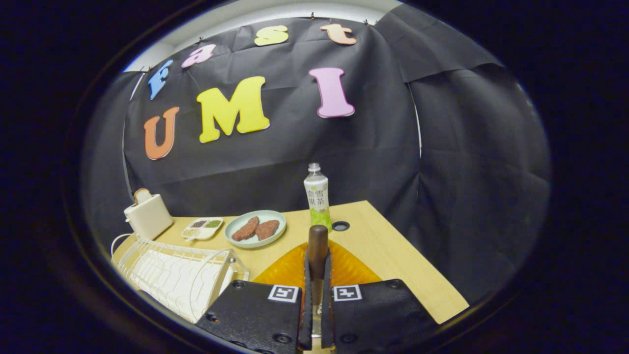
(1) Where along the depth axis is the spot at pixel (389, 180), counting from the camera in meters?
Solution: 0.674 metres.
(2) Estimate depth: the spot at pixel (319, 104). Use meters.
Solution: 0.569 metres.
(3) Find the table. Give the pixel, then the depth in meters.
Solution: (393, 246), 0.303 metres
